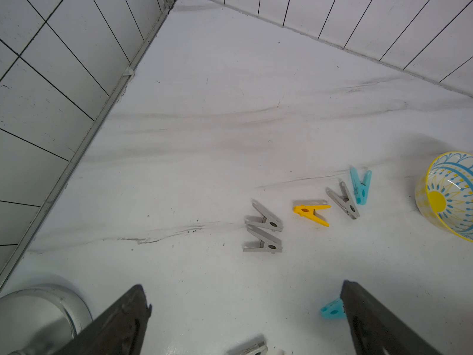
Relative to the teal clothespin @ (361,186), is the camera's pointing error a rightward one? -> no
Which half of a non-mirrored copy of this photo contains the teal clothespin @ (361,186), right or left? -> right
